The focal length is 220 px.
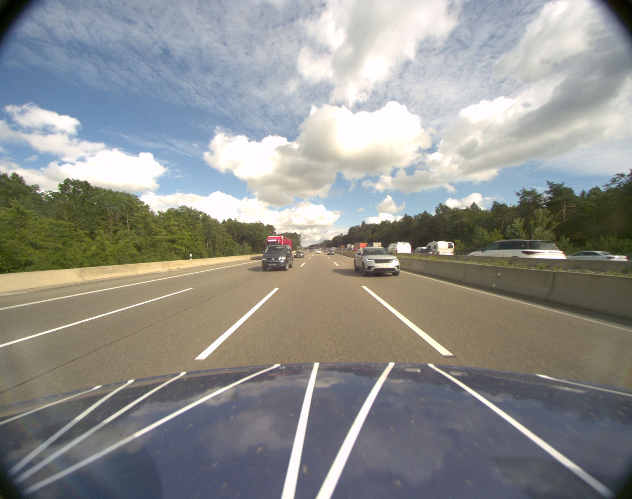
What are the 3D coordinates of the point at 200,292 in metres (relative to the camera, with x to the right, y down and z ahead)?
(-4.82, 1.68, 9.14)

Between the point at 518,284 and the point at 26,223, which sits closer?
the point at 518,284

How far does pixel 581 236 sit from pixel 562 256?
5285 cm

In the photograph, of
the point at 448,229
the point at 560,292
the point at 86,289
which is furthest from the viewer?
the point at 448,229

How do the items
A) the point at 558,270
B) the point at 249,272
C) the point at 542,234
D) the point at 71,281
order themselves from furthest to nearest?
the point at 542,234, the point at 249,272, the point at 71,281, the point at 558,270

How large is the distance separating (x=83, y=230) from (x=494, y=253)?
197ft

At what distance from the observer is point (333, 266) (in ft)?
67.8

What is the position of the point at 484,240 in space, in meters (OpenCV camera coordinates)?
(35.61, -2.48, 47.30)

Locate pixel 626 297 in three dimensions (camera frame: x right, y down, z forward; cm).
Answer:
(625, 92, 448)

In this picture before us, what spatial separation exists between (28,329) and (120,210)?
247 ft

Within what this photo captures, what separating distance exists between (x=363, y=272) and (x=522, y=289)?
29.1ft

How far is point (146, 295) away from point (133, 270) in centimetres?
919

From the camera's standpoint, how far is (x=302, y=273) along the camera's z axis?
50.4 ft

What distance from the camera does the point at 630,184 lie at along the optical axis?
121 ft

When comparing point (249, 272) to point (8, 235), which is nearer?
point (249, 272)

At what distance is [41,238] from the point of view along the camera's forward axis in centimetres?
3001

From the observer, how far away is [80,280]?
12.1m

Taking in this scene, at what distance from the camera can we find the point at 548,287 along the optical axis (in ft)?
19.6

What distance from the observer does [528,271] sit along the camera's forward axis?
738 cm

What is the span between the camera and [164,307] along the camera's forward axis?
6.94m

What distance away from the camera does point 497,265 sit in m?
9.31

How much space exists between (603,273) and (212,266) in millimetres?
26237

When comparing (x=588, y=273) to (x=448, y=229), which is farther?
(x=448, y=229)
